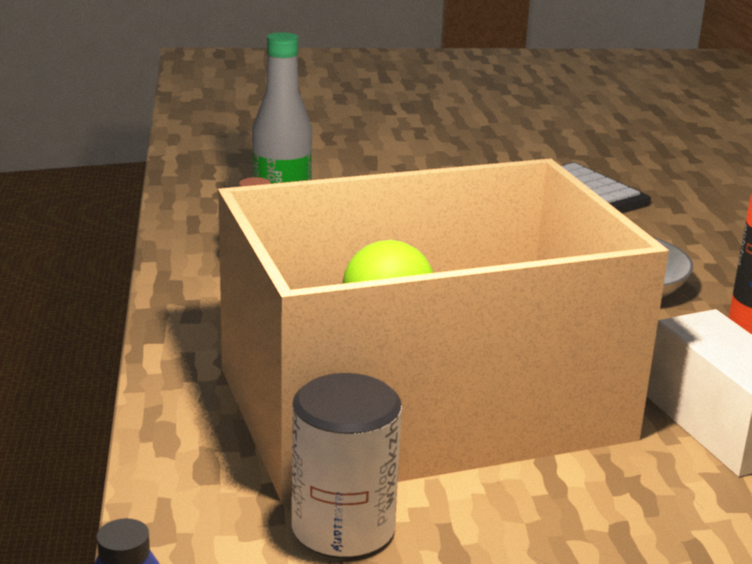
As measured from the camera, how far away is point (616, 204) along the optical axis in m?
1.422

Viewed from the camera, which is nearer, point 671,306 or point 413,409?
point 413,409

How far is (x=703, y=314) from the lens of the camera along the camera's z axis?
104.7 centimetres

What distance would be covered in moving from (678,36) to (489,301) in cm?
362.7

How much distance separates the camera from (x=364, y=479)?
829 mm

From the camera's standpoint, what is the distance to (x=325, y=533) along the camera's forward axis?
2.783 ft

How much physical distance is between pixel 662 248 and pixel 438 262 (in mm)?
230

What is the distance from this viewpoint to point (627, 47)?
13.920 ft

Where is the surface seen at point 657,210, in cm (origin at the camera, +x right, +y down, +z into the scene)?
(32.8, -8.4, 144.7)

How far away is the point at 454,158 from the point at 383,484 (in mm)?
798

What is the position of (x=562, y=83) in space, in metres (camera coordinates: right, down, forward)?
(0.283, -0.302, 1.886)

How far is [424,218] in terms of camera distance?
3.527 feet

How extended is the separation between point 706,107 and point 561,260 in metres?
0.988

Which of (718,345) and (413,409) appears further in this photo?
(718,345)

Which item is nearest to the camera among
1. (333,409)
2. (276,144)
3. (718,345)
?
(333,409)

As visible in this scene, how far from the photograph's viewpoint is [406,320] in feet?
2.893

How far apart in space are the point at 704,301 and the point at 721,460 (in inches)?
11.35

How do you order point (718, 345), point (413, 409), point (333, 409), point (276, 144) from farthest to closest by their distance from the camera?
point (276, 144), point (718, 345), point (413, 409), point (333, 409)

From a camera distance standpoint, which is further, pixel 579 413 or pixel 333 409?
pixel 579 413

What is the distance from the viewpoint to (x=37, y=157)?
3781 millimetres

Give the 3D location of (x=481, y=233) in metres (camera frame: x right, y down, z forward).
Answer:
(0.093, -0.043, 1.101)

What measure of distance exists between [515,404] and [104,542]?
35.4cm

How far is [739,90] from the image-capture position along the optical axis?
6.189 feet
